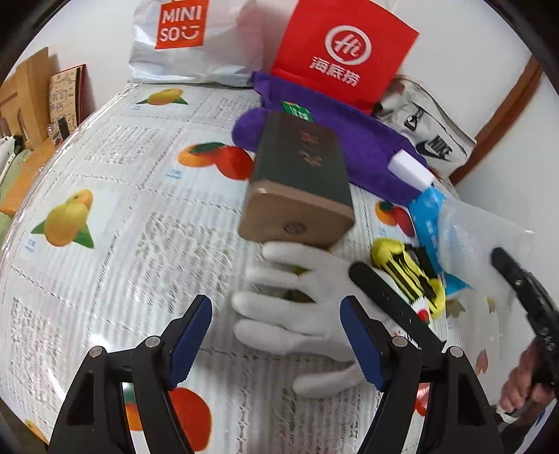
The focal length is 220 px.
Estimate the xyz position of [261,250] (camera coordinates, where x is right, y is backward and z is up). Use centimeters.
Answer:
(-1.2, -17.9, -0.7)

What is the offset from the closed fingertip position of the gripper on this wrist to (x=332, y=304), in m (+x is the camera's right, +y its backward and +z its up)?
(0.041, -0.016, -0.010)

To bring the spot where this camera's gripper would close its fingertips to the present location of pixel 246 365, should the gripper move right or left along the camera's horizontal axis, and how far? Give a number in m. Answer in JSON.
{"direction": "left", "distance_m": 0.020}

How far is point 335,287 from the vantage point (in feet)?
0.509

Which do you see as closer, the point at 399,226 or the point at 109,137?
the point at 109,137

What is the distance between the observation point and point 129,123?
202mm

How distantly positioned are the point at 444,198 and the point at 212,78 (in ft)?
1.362

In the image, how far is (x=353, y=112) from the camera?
355 mm

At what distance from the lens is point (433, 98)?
11.90 inches

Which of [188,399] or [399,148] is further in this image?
[399,148]

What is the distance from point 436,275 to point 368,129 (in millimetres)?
323

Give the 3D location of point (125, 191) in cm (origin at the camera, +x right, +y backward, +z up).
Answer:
(-14.0, -16.0, 4.7)

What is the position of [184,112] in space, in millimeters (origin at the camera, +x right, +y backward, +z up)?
(-127, -239, 181)

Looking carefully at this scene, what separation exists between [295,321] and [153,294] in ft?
0.334

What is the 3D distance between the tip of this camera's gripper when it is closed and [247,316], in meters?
0.029

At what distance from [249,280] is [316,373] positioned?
3.59 inches

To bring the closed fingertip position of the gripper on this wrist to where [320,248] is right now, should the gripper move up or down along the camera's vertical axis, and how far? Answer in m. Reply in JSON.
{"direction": "up", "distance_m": 0.030}

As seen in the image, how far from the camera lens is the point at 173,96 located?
0.824 feet

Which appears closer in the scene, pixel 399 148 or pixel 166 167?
pixel 166 167

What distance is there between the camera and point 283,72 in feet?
1.039

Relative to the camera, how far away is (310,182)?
0.146 m

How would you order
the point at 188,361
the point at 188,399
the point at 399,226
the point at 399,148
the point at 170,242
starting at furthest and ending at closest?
1. the point at 399,148
2. the point at 399,226
3. the point at 170,242
4. the point at 188,399
5. the point at 188,361

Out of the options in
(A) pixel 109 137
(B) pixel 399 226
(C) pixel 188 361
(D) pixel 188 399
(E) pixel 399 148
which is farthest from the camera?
(E) pixel 399 148

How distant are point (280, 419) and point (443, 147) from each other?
0.612 meters

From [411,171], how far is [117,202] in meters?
0.403

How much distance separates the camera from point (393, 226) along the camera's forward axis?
25.8 centimetres

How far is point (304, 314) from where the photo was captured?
14.0 centimetres
